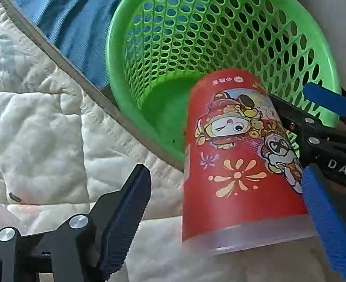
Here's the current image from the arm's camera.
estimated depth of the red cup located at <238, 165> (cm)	12.5
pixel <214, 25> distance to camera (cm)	37.9
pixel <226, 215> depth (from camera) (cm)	11.2
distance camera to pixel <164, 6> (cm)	31.1
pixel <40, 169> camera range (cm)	16.4
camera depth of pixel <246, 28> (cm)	36.8
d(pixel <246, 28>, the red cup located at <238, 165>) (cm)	31.3
